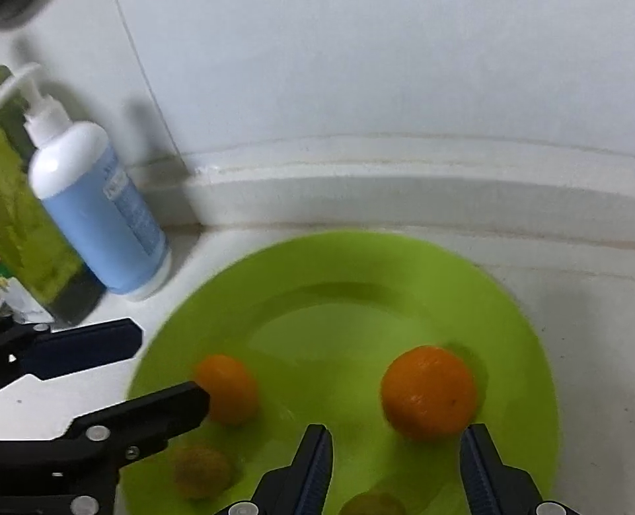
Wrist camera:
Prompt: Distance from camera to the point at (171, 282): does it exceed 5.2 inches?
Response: Yes

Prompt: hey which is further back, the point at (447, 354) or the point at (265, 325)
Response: The point at (265, 325) is more distant.

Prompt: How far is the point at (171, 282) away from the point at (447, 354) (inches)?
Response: Best guess: 8 inches.

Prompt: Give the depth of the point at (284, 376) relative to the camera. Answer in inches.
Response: It's 8 inches away.

